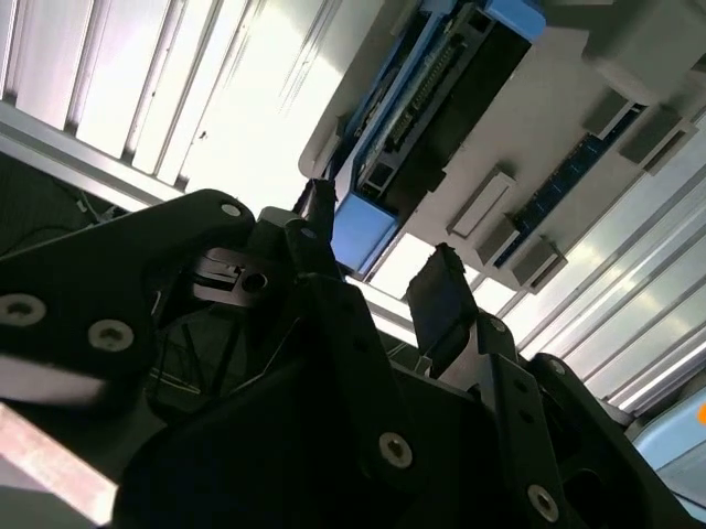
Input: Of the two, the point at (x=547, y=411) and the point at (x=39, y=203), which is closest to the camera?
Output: point at (x=547, y=411)
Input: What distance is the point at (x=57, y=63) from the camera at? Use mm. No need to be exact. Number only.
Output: 277
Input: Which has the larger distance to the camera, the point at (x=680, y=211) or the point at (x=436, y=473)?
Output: point at (x=680, y=211)
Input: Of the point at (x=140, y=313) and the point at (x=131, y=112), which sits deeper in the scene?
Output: point at (x=131, y=112)
